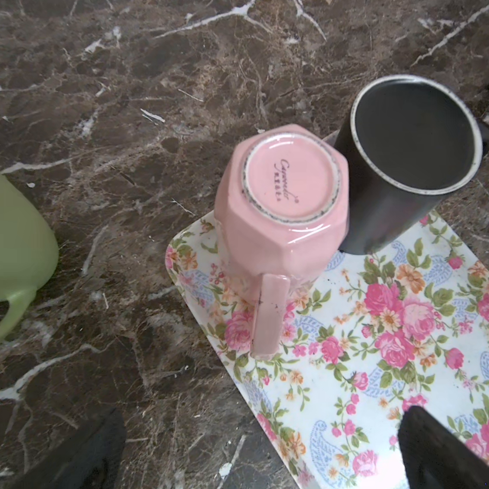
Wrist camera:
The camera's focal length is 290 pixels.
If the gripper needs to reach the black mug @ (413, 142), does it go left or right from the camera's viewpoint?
Right.
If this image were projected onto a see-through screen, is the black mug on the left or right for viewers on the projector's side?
Right.
